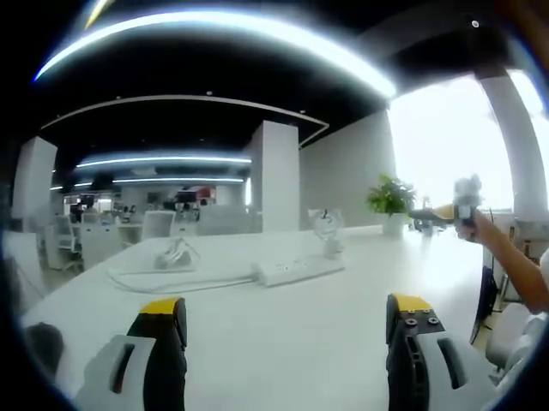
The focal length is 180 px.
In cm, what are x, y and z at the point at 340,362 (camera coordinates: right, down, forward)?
(5.2, 13.3, 11.2)

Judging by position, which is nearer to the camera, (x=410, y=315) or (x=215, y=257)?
(x=410, y=315)

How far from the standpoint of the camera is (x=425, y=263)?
324 millimetres

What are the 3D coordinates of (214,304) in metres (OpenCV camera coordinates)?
(-0.092, 0.131, 0.221)

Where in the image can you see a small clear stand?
(327,233)

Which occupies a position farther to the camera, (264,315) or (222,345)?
(264,315)

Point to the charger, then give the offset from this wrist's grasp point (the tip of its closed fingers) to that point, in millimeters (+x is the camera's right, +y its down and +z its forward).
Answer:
(171,254), offset (-261, 56, 254)

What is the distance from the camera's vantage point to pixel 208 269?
1.130ft

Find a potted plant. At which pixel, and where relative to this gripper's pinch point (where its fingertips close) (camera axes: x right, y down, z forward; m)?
[390,201], offset (0.612, -0.103, 0.753)

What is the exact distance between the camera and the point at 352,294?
0.250 meters

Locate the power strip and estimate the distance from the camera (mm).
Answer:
(296, 271), 325 mm

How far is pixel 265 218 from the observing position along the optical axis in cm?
303.3

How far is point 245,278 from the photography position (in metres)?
0.323

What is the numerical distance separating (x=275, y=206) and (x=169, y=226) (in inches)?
71.18

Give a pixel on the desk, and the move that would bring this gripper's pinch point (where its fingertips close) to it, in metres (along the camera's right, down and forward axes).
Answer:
(283, 342), offset (0.006, 0.083, 0.025)

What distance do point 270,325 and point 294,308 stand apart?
50 millimetres

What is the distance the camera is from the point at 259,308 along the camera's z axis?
22.0 centimetres

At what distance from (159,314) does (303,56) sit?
2.403m

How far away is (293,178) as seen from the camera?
10.577 ft

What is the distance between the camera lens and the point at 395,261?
1.230 ft

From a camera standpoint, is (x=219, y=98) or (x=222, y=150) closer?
(x=219, y=98)

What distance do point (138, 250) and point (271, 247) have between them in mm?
431

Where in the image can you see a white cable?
[178, 284]
